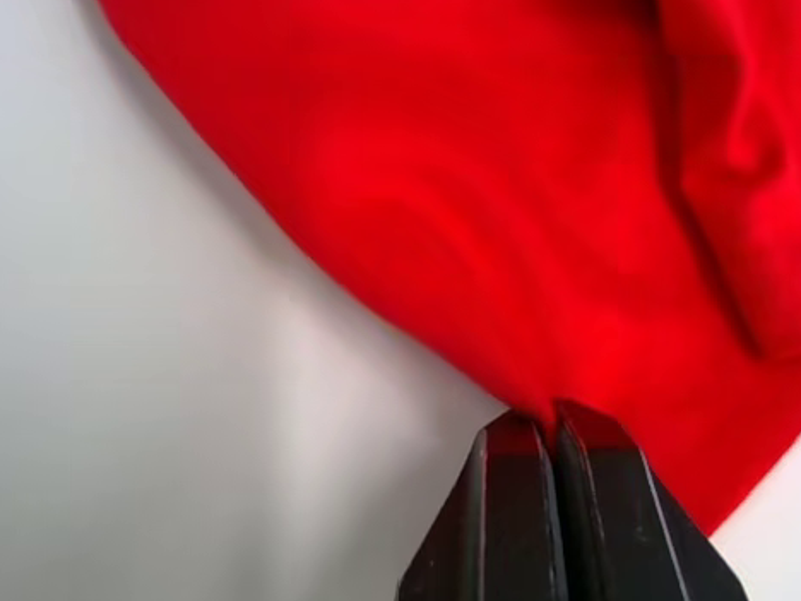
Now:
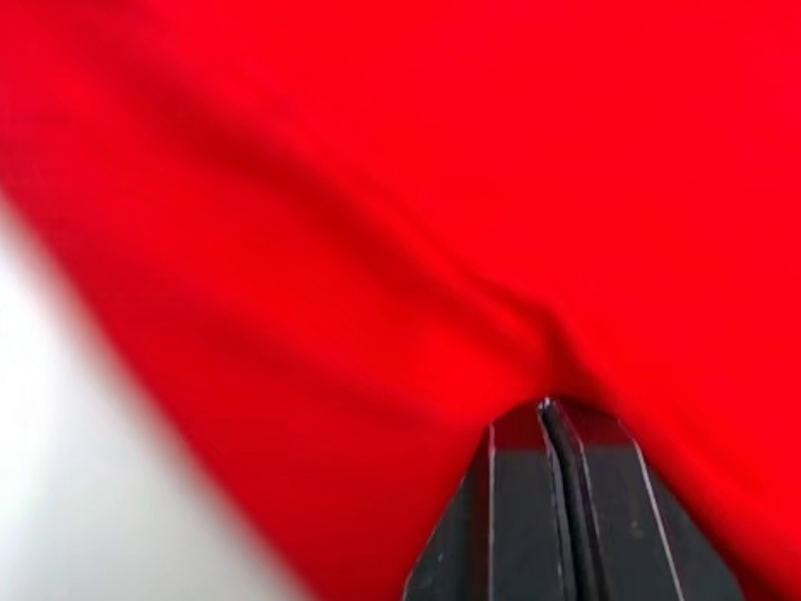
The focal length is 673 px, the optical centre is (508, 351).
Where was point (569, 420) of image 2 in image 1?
on the gripper
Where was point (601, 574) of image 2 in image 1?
on the gripper
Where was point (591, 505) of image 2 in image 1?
on the gripper
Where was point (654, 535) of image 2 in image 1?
on the gripper
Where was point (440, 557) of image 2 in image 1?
on the gripper
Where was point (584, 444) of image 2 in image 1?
on the gripper
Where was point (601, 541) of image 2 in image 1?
on the gripper
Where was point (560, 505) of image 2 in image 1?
on the gripper
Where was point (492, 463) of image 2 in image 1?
on the gripper
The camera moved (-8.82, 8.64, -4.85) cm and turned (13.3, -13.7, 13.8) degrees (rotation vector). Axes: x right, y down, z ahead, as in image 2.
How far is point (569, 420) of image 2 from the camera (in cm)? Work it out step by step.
Same point in image 1: it moves with the camera, so can't triangulate
Estimated depth ≈ 8.0 cm
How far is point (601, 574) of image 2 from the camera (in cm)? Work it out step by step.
Same point in image 1: it moves with the camera, so can't triangulate
Estimated depth ≈ 6.1 cm
